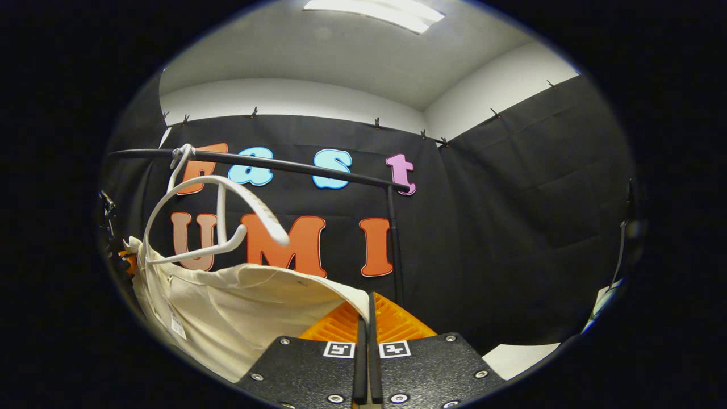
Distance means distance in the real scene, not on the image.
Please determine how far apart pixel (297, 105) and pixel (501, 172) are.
approx. 1905 mm
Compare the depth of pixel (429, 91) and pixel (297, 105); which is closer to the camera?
pixel (297, 105)
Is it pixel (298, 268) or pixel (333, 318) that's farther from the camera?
pixel (298, 268)
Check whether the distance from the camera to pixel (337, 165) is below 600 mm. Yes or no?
no
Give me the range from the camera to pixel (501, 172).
approx. 878 mm
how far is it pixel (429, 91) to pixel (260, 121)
approx. 2133 mm
